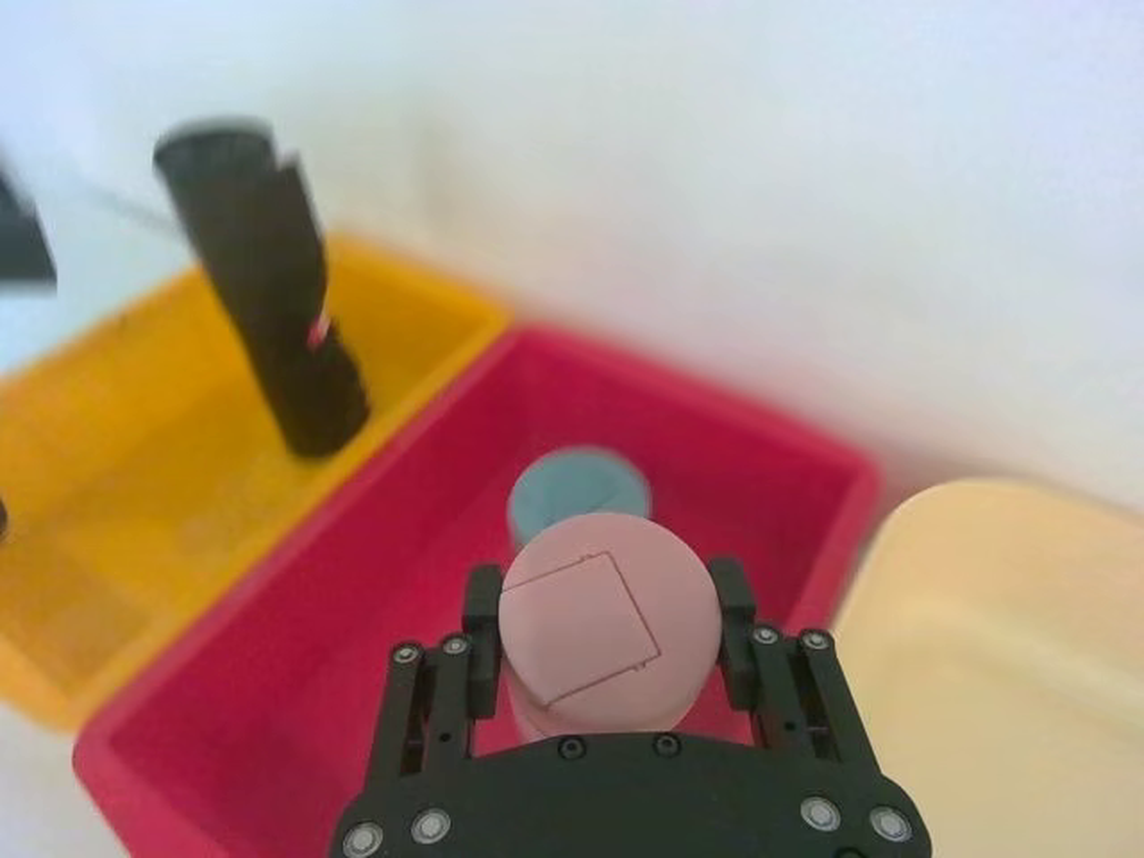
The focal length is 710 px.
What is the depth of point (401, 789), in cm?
10.7
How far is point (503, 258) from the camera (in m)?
0.390
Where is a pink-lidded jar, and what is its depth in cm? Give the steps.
Location: (608, 617)
Edges: (499, 629), (720, 617)
Size in the image = sqrt((720 - 499)^2 + (629 - 617)^2) = 221 px
Actual size: about 4.7 cm
Depth = focal length * actual size / size in the image = 710 * 4.7 / 221 = 15.1 cm
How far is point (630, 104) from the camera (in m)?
0.287
